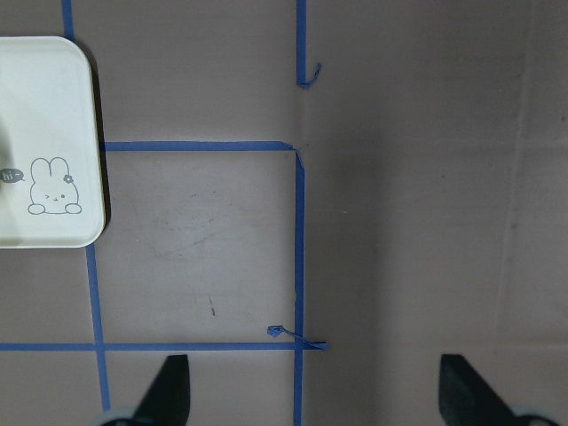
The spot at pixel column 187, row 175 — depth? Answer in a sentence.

The camera is 45.6 cm from the spot at pixel column 187, row 175.

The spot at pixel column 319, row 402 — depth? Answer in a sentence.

The camera is 51.7 cm from the spot at pixel column 319, row 402.

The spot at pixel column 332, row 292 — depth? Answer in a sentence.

The camera is 48.6 cm from the spot at pixel column 332, row 292.

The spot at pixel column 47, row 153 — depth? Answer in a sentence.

The camera is 44.7 cm from the spot at pixel column 47, row 153.

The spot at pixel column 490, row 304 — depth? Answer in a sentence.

The camera is 49.2 cm from the spot at pixel column 490, row 304.

